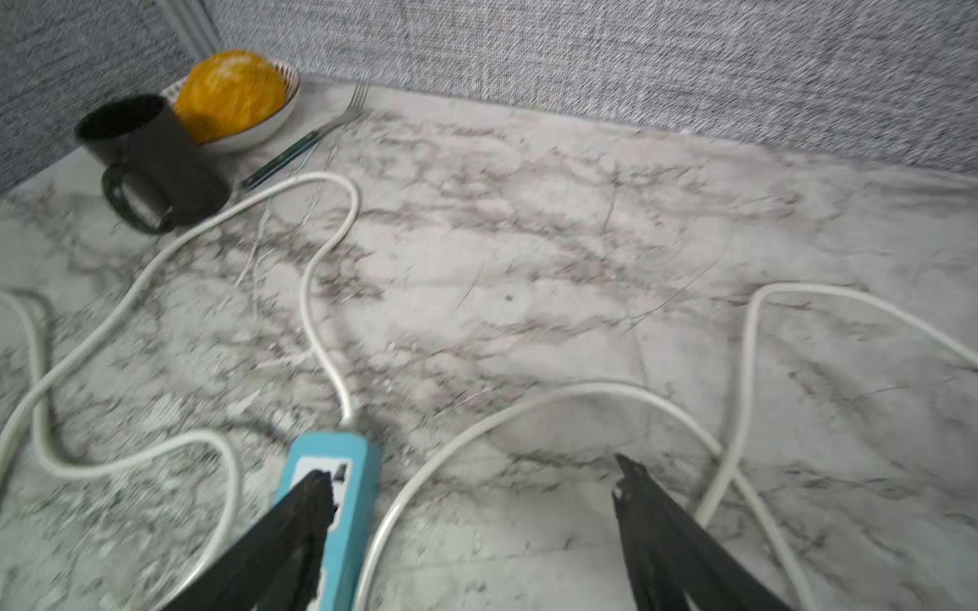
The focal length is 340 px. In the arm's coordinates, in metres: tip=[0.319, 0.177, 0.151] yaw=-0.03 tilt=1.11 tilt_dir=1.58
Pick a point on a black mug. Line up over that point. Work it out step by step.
Black mug: at (134, 134)
Going straight down, the gripper lands at: (503, 536)
Gap right in the picture ~ -0.333 m
Gap up in the picture ~ 0.281 m
Picture right, in the arm's axes = (cos(yaw), sin(yaw)) = (cos(-0.03), sin(-0.03)) = (1.000, -0.030)
Picture up, in the arm's axes = (-sin(yaw), cos(yaw)) = (0.030, 1.000)
Move = gap right * picture right + gap up * picture up = -0.333 * (1.000, -0.030) + 0.281 * (0.030, 1.000) = (-0.325, 0.291) m
New position = tip + move = (0.319, 0.177) + (-0.325, 0.291) = (-0.006, 0.468) m
Distance to move = sqrt((-0.325)**2 + 0.291**2) = 0.436 m
Lined up before moving (within 0.02 m)? 0.436 >= 0.02, so no
